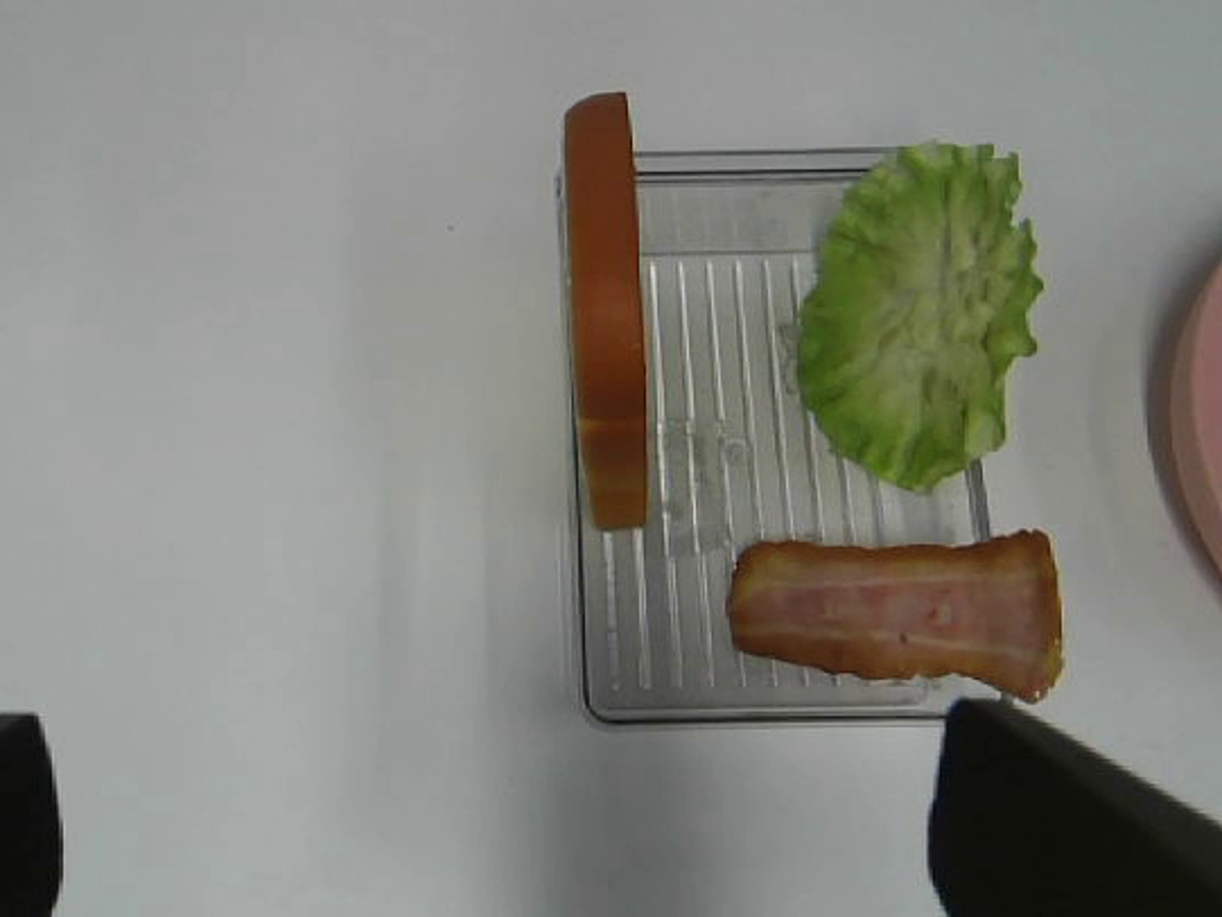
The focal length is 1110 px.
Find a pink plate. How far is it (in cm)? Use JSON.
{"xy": [1200, 360], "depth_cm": 40.2}
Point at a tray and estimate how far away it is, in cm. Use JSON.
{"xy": [732, 224], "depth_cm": 42.0}
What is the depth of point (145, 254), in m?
0.43
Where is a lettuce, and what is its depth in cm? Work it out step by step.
Pixel: (913, 315)
Edges: (873, 471), (977, 147)
Span in the image = sqrt((977 - 873)**2 + (471 - 147)**2) = 340 px
Actual span ~ 11.3 cm
Distance from the camera = focal length * actual span / span in the image = 1110 * 11.3 / 340 = 36.9 cm
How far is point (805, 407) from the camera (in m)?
0.42
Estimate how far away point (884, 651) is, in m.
0.38
